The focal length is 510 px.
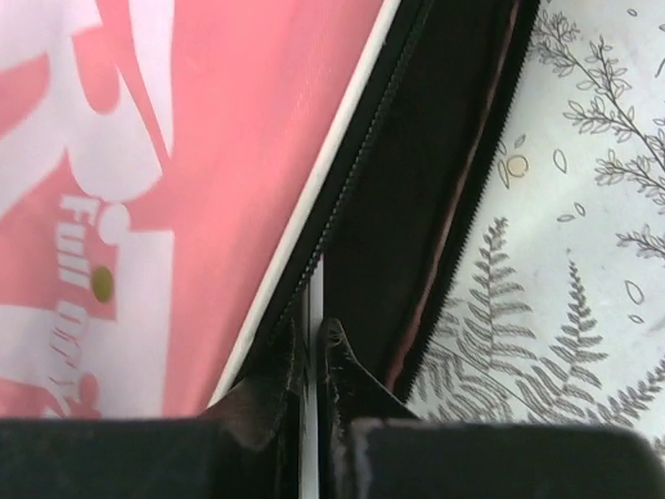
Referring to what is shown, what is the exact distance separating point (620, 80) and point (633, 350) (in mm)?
92

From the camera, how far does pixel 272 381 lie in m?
0.095

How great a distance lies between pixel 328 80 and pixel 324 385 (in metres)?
0.065

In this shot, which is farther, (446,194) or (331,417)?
(446,194)

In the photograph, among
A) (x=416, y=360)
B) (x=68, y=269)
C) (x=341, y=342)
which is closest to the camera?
(x=341, y=342)

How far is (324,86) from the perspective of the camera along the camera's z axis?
113mm

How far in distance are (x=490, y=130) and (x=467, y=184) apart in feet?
0.066

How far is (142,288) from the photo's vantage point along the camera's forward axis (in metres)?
0.147

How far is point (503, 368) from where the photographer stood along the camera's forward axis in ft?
0.602

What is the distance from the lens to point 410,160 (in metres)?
0.183

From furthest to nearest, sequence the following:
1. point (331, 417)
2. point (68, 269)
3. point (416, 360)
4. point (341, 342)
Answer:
point (416, 360), point (68, 269), point (341, 342), point (331, 417)

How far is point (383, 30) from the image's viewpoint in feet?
0.355

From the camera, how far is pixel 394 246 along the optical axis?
186 millimetres

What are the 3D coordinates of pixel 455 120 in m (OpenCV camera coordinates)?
(0.043, -0.045, 0.180)

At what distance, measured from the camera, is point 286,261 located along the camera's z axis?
0.385 feet

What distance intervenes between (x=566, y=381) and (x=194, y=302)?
133mm

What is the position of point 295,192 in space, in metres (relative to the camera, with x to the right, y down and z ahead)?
(-0.009, -0.013, 0.116)

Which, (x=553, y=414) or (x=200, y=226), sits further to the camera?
(x=553, y=414)

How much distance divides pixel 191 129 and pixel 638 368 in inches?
6.56

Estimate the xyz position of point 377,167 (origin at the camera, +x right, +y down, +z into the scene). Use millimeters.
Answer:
(16, -29, 185)

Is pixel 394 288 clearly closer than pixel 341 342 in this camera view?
No

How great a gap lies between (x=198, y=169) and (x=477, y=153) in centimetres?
10.0

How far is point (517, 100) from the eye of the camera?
179mm
